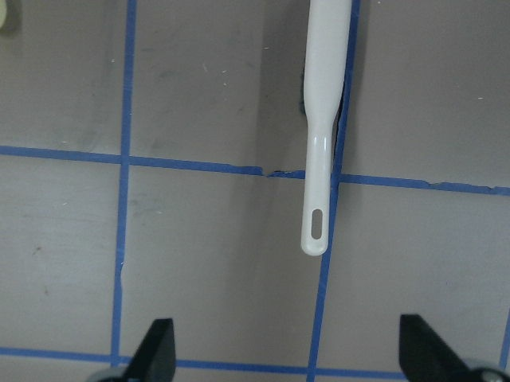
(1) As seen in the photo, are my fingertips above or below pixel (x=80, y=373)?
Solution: above
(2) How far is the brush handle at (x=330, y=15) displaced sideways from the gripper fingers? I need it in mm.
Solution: right by 55 millimetres
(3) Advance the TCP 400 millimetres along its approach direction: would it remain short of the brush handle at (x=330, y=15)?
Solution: no
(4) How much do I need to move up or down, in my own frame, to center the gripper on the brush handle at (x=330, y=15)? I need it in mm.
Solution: up by 203 millimetres
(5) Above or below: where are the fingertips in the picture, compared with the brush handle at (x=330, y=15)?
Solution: below
